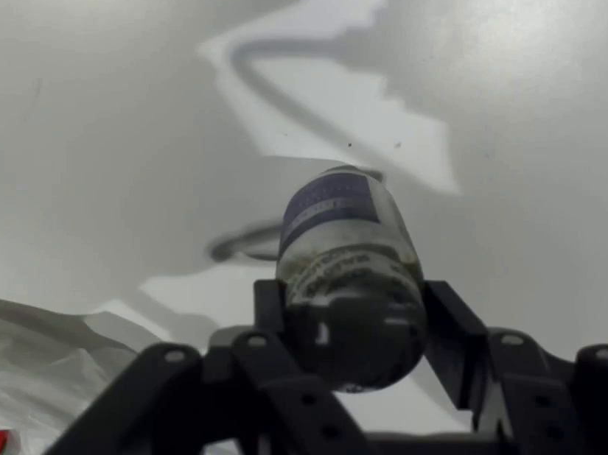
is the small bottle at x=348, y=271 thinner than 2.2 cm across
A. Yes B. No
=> B. No
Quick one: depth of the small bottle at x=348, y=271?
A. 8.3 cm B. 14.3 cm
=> B. 14.3 cm
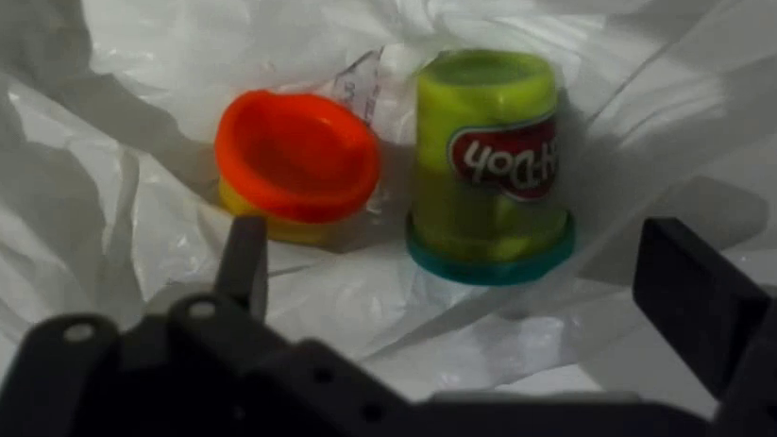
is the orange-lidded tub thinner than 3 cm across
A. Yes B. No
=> B. No
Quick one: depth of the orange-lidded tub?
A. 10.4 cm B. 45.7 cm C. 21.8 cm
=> C. 21.8 cm
